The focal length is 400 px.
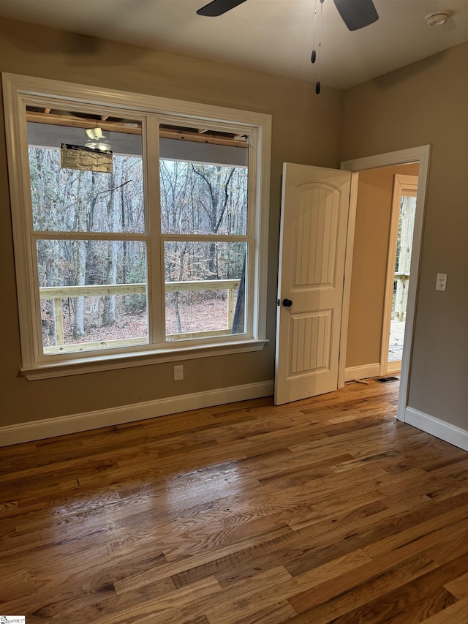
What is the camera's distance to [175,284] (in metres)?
3.22

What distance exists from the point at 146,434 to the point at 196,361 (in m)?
0.71

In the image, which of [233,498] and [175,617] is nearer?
[175,617]

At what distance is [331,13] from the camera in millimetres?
2289

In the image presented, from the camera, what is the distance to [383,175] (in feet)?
12.7

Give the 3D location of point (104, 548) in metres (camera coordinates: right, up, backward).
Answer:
(-0.60, -1.10, -1.88)

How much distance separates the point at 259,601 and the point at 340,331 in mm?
2543

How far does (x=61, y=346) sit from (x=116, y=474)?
1027 millimetres

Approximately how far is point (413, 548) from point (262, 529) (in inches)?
28.1

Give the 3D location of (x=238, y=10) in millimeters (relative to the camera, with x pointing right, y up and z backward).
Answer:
(27, 1718, -2293)

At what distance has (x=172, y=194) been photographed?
311cm

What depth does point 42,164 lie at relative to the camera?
2691mm

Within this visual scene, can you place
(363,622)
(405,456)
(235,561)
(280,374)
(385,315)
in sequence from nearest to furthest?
(363,622) → (235,561) → (405,456) → (280,374) → (385,315)

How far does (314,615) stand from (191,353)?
202 centimetres

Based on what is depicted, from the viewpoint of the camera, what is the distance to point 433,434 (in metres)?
2.99

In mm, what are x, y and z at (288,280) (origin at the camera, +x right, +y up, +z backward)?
(455, 263, -3357)

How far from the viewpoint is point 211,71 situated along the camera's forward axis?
119 inches

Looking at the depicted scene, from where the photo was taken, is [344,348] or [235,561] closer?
[235,561]

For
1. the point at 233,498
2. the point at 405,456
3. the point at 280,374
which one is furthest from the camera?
the point at 280,374

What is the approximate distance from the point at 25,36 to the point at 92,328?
1.90 meters

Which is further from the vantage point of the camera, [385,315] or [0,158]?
[385,315]

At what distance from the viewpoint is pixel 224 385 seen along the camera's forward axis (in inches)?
138

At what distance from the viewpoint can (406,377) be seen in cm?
315
